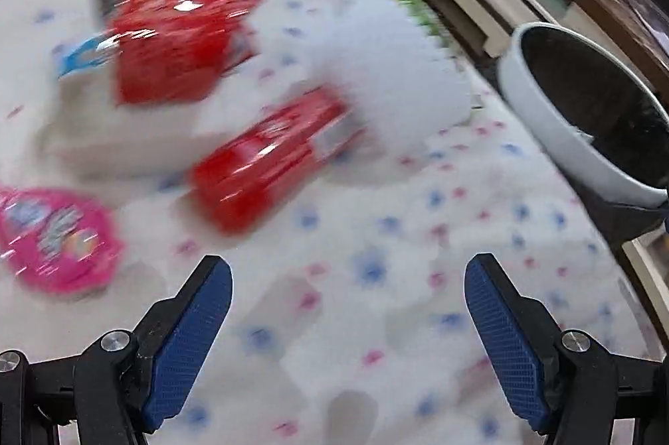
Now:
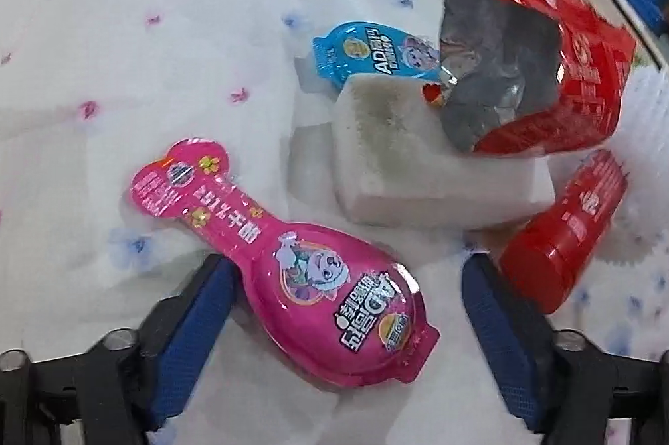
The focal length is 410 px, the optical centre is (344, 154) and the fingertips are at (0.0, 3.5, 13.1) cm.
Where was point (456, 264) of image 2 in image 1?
[160, 199]
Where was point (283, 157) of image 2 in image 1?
[34, 147]
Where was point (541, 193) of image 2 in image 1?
[210, 128]
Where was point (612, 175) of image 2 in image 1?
[317, 102]
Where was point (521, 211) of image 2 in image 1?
[204, 146]
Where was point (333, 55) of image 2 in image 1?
[72, 66]
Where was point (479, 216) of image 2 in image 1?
[168, 156]
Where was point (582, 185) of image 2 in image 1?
[277, 115]
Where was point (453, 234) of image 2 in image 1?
[161, 177]
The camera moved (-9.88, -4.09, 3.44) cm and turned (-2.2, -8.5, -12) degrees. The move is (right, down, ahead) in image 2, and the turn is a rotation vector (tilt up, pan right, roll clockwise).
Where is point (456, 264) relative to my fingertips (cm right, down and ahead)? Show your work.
Match in image 1: (160, 199)
Lens distortion: too large to triangulate
Estimated depth: about 14.0 cm
Right of the camera: about 4.0 cm
Down from the camera: about 4.0 cm
From the fingertips = (right, down, depth) - fingertips = (4.0, 4.0, 14.0) - (0.0, 3.5, 13.1) = (4.0, 0.5, 0.9) cm
Is that point where the fingertips would close? maybe
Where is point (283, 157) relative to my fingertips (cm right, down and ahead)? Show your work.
Match in image 1: (34, 147)
Lens distortion: too large to triangulate
Estimated depth: about 14.2 cm
Right of the camera = (x - centre x) * depth / focal length = (283 - 344) * 14.2 / 410 = -2.1 cm
Down from the camera = (y - centre y) * depth / focal length = (157 - 154) * 14.2 / 410 = 0.1 cm
From the fingertips = (right, down, depth) - fingertips = (-2.1, 0.1, 14.2) - (0.0, 3.5, 13.1) = (-2.1, -3.4, 1.1) cm
Is that point where the fingertips would close? no
